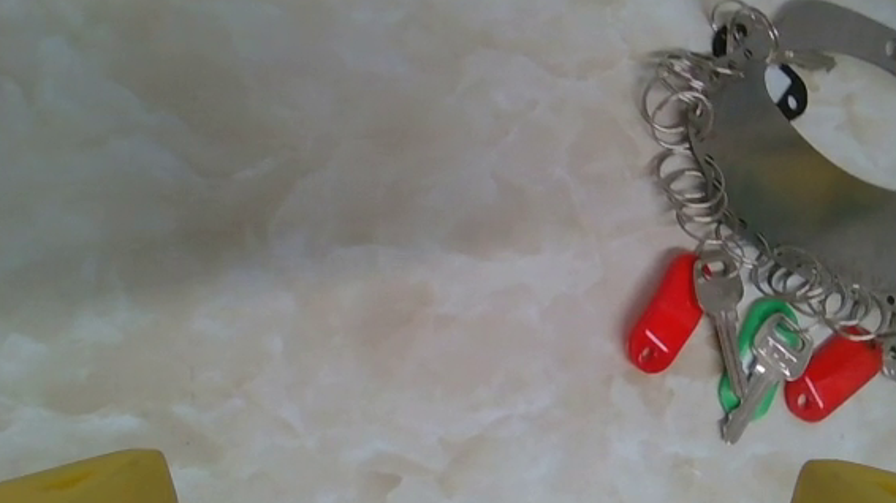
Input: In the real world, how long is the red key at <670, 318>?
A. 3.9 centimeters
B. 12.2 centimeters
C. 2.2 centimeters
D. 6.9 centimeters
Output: A
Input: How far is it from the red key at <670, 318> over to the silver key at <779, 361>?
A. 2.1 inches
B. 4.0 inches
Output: A
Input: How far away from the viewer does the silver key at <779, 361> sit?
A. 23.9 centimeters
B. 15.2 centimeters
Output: A
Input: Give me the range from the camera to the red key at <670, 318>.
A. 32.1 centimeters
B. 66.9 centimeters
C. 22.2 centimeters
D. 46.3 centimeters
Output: C
